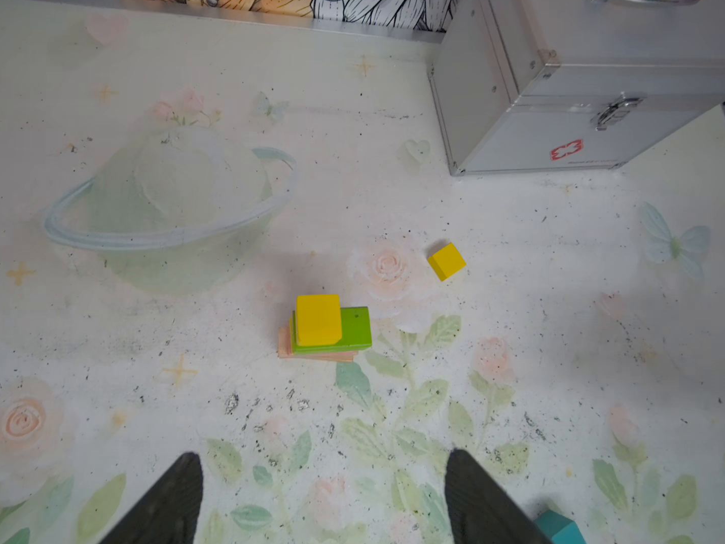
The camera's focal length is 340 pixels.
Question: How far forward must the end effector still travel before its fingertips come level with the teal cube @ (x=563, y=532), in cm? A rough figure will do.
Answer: Approximately 12 cm.

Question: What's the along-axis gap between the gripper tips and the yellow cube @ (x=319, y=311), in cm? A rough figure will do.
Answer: 14 cm along the approach axis.

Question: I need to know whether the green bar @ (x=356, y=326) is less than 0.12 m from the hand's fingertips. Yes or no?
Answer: no

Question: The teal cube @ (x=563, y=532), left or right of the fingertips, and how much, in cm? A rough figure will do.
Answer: 22 cm right.

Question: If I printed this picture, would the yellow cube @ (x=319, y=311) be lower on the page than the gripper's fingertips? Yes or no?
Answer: No.

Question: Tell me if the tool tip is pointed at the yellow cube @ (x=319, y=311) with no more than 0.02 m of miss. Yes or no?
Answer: no

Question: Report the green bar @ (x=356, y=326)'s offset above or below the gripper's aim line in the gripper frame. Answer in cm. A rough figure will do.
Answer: Move 6 cm down.

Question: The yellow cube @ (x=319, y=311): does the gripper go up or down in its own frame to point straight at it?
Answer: The gripper should go down.

